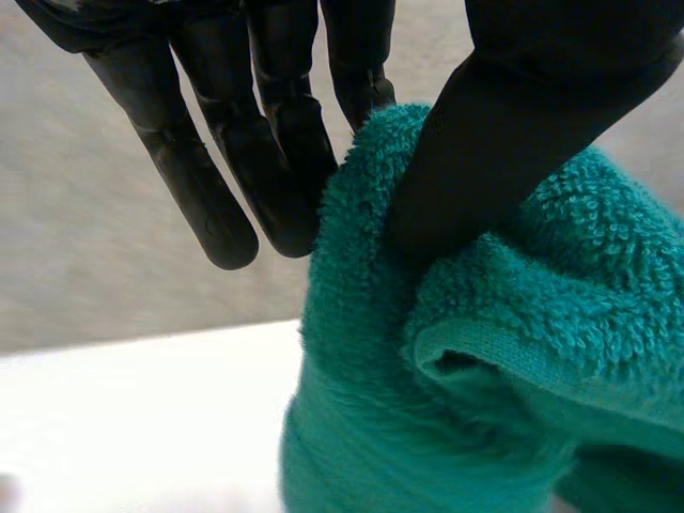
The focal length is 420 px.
<question>Depth of the point at (235, 376) from the viewer (millimetres)? A rough figure will do.</question>
<answer>471 millimetres.</answer>
<question>Work out how far the point at (90, 476) is from the point at (282, 373). Measure in millimetres. A rough figure will do.</question>
<answer>211 millimetres.</answer>
<question>Which is closer to the camera if you compare the point at (105, 223) and the point at (282, 373)?</question>
<answer>The point at (282, 373).</answer>
<question>Give me the range from the camera to the point at (90, 476). Measure in millimetres. A rough figure will do.</question>
<answer>303 millimetres.</answer>
<question>closer to camera: the point at (201, 446) or the point at (185, 486)?</question>
<answer>The point at (185, 486).</answer>
<question>camera to the point at (293, 278) distance pls
Measure in millimetres. A rough figure will do.</question>
<answer>689 millimetres.</answer>
<question>If you measured straight from the point at (105, 223) to the point at (293, 278) with a ruler, what would you get (millimetres)? A rough figure will do.</question>
<answer>282 millimetres.</answer>
